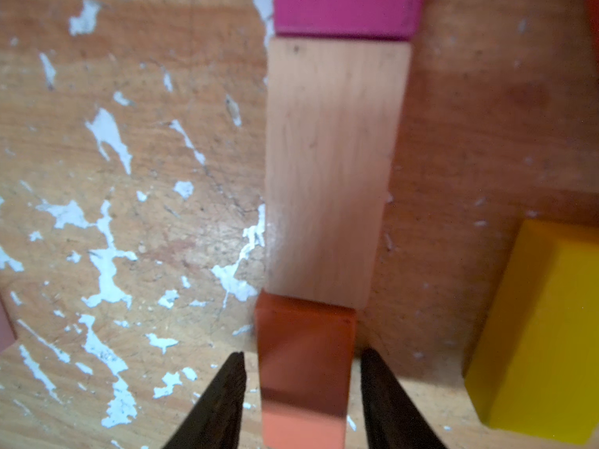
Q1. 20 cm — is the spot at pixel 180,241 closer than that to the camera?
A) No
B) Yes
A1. B

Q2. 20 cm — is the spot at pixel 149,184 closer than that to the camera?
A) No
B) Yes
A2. B

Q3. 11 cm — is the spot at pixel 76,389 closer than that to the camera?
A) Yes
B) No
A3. B

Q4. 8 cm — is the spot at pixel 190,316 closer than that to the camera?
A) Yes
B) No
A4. B

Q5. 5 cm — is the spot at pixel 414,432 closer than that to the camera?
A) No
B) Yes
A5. A

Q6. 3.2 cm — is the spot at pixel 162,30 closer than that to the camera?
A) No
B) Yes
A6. A

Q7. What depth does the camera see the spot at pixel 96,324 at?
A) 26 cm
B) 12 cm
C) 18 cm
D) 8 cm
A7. B

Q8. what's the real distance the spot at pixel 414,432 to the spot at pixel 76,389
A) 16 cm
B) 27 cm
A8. A

